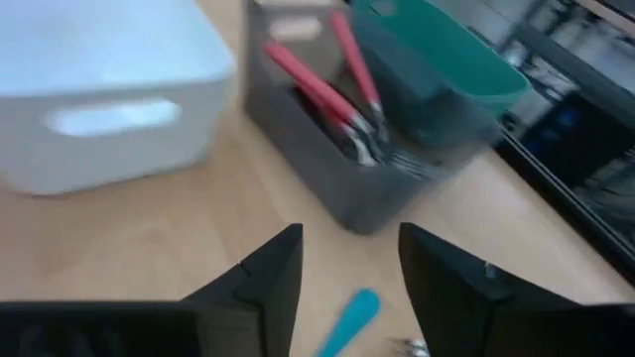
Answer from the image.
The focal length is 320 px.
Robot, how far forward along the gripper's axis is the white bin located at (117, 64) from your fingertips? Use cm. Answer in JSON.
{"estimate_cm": 18.9}
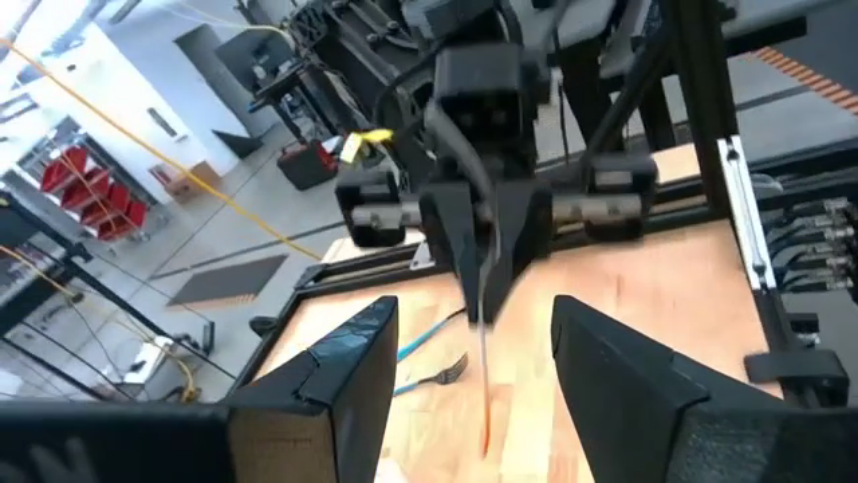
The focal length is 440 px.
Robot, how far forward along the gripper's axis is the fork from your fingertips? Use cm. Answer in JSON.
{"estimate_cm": 34.6}
